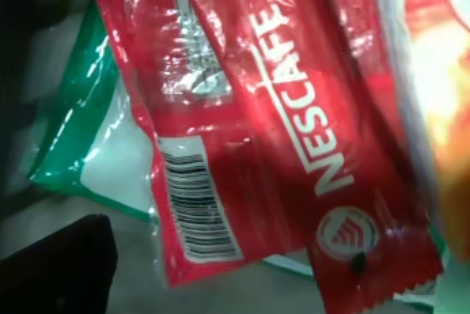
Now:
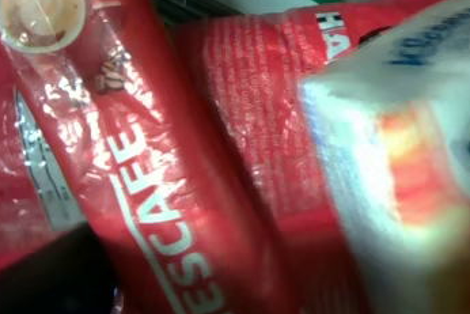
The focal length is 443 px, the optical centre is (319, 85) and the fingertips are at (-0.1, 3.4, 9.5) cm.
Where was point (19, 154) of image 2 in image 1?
[177, 33]
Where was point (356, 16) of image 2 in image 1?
out of view
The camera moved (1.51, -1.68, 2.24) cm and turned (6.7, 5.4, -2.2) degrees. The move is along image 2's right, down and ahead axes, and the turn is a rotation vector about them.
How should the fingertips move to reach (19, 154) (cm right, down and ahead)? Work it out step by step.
Same point in image 1: (177, 33)
Lens distortion: small
Corrected for the turn = (177, 33) rotated by (-6.7, -5.4, 2.2) degrees = (132, 78)
Disparity in x = 132 - 19 = 113 px
Pixels from centre = 132 - 319 = -187 px
Depth = (focal length × move right - pixels from centre × move ahead) / disparity = (443 × 1.51 - (-187) × 2.24) / 113 = (668.93 - (-418.88)) / 113 = 1087.81 / 113 = 9.6 cm
Right of the camera = (x - centre x) × depth / focal length = (19 - 319) × 9.6 / 443 = -6.5 cm
Down from the camera = (y - centre y) × depth / focal length = (154 - 85) × 9.6 / 443 = 1.5 cm
Offset = (right, down, depth) - fingertips = (-6.5, 1.5, 9.6) - (-0.1, 3.4, 9.5) = (-6.4, -1.9, 0.1) cm
Would closing now pinch that exact spot? no
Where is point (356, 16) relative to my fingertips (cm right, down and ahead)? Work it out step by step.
Same point in image 1: out of view, so can't triangulate
Depth ≈ 9.4 cm
Right of the camera = (x - centre x) × depth / focal length = (356 - 319) × 9.4 / 443 = 0.8 cm
Down from the camera = (y - centre y) × depth / focal length = (16 - 85) × 9.4 / 443 = -1.5 cm
Offset = (right, down, depth) - fingertips = (0.8, -1.5, 9.4) - (-0.1, 3.4, 9.5) = (0.9, -4.9, -0.1) cm
Would closing now pinch that exact spot? no
